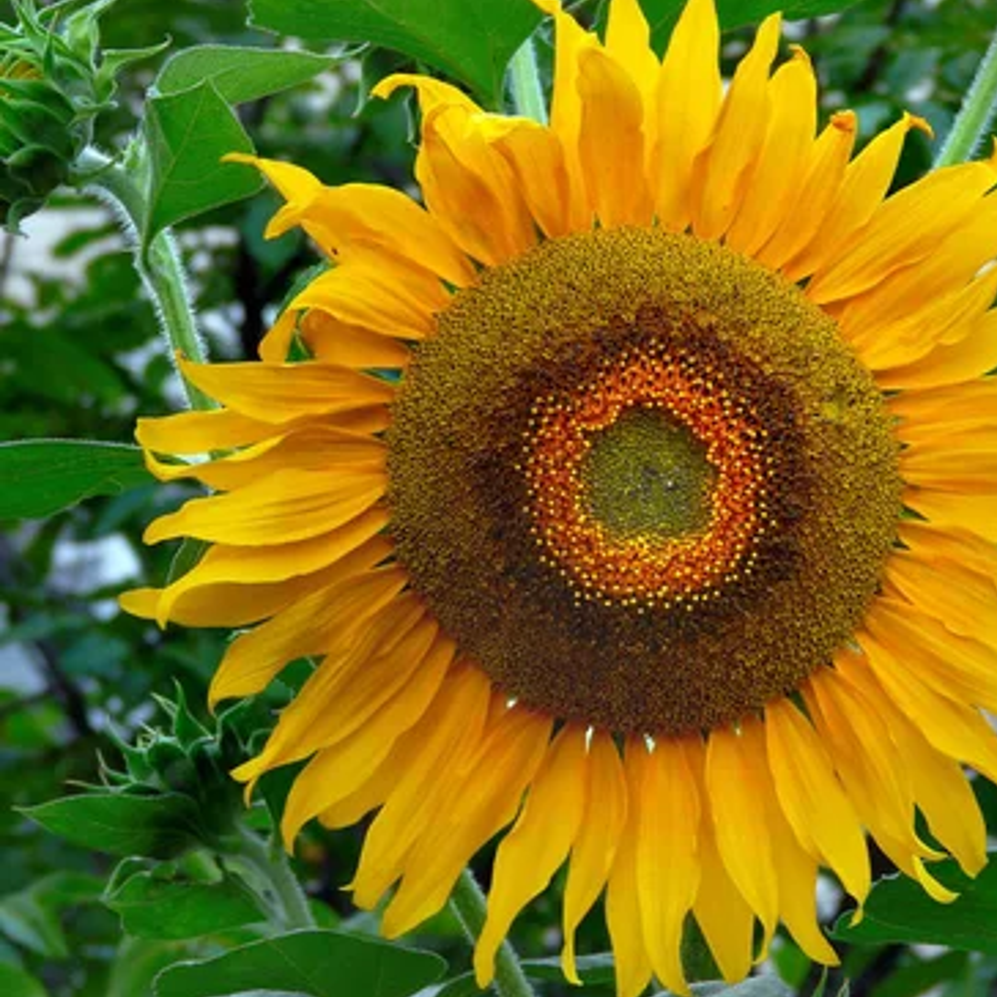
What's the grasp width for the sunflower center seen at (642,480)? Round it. 10 centimetres
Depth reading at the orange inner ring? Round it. 71 centimetres
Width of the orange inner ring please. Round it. 5 centimetres
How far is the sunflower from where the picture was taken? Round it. 72 centimetres
